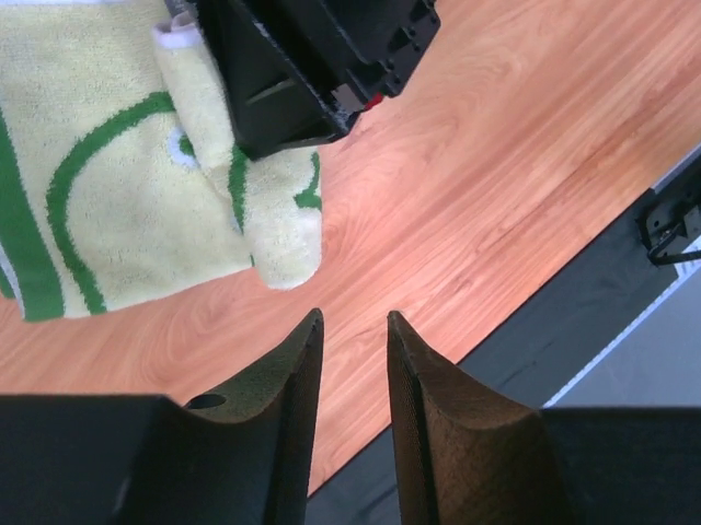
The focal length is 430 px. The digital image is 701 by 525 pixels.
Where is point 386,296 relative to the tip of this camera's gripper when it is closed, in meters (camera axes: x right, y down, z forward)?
(0.021, 0.002, 0.153)

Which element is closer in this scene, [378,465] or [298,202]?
[298,202]

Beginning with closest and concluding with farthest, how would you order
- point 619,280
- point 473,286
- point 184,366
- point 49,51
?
point 49,51 < point 184,366 < point 473,286 < point 619,280

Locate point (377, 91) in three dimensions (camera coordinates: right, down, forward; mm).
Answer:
(6, -53, 129)

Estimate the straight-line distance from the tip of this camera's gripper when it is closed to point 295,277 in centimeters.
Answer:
9.7

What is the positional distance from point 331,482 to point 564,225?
0.281 m

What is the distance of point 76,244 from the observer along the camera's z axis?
0.659ft

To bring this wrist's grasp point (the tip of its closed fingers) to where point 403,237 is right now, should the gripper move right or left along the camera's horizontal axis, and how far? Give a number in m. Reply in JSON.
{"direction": "right", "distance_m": 0.032}

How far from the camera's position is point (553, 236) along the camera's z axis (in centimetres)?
34.3

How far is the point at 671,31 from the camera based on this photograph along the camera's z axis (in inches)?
12.37

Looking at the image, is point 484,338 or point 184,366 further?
point 484,338

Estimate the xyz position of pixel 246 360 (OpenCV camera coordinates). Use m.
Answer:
(-0.072, 0.062, 0.279)

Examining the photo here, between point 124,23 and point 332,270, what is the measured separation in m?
0.167

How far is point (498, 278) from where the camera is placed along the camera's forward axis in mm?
336

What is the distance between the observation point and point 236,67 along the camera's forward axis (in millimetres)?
163

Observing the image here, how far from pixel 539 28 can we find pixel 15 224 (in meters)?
0.314

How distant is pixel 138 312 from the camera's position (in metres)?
0.242

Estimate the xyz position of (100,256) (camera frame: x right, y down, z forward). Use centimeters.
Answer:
(-12.5, -0.4, 20.6)

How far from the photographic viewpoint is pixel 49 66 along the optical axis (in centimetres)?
17.6

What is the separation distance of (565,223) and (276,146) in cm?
25.5

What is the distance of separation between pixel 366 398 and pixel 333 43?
268 millimetres

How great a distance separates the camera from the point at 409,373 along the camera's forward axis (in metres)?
0.093

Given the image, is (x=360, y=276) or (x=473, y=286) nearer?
(x=360, y=276)

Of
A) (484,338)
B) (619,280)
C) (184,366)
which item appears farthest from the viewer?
(619,280)

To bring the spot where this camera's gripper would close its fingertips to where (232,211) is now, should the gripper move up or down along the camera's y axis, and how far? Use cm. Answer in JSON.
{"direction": "up", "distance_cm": 4.9}

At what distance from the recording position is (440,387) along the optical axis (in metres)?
0.085

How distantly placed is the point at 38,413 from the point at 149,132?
0.195 m
